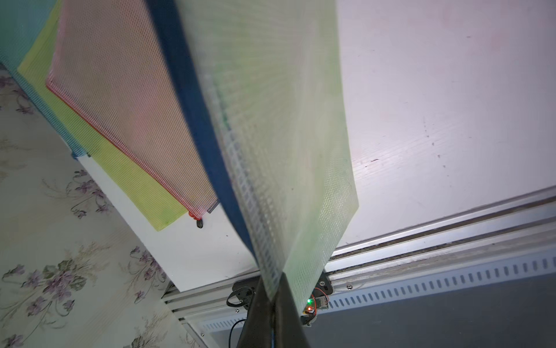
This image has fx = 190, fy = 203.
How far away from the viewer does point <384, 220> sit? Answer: 30 centimetres
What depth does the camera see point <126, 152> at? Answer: 33 centimetres
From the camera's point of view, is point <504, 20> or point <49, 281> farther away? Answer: Point <49, 281>
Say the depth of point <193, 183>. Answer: 34 centimetres
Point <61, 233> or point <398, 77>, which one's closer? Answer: Point <398, 77>
